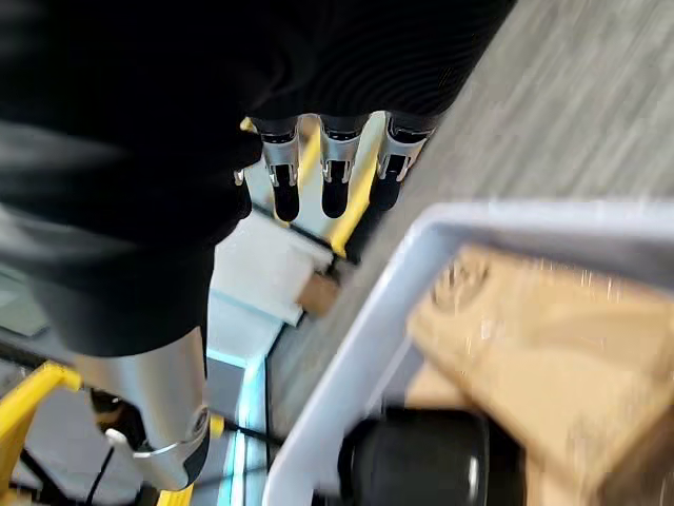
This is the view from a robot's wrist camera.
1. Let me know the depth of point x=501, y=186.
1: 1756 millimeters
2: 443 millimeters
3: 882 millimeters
3
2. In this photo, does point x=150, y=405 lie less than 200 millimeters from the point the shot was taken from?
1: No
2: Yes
2
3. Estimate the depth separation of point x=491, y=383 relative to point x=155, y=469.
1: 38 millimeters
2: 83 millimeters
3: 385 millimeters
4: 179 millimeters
4
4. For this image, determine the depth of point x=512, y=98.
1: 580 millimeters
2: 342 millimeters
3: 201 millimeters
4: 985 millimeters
4
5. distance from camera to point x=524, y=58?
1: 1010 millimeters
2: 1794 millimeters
1
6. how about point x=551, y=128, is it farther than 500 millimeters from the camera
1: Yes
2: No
1
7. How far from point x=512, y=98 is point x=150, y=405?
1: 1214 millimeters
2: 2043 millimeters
1
